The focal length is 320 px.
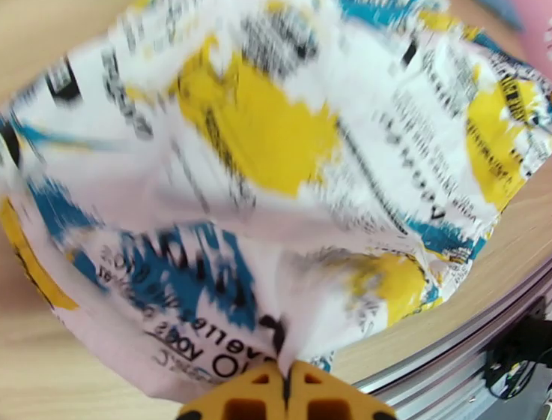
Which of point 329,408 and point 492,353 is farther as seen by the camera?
point 492,353

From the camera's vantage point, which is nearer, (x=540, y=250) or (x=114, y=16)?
(x=114, y=16)

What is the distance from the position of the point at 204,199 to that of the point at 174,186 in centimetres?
1.9

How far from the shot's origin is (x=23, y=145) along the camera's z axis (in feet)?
0.47

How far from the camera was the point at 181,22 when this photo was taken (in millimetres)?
175

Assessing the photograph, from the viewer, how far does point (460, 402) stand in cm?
26.7

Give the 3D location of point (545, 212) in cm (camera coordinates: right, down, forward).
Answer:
(44.7, 0.0, 36.8)

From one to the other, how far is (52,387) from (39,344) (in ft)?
0.11

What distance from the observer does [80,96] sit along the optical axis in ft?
0.52

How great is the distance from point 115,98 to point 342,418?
197 millimetres

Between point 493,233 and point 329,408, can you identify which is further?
point 493,233

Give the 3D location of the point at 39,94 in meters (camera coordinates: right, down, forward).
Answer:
(-0.158, -0.077, 0.149)

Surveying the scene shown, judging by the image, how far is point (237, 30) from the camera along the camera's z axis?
6.88 inches

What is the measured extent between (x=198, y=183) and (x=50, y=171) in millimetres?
94

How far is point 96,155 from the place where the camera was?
0.525 feet

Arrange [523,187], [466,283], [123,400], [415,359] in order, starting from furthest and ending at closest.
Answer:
[523,187]
[466,283]
[415,359]
[123,400]

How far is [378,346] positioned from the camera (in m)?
0.23

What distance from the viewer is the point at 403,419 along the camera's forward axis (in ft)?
0.78

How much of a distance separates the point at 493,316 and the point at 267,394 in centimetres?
35.8

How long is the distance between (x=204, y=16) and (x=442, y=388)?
39.9cm

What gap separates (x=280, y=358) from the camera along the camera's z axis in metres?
0.09

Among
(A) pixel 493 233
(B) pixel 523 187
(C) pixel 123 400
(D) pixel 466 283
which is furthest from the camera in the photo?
(B) pixel 523 187

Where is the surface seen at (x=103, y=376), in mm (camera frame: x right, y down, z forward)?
(-115, 108, 161)
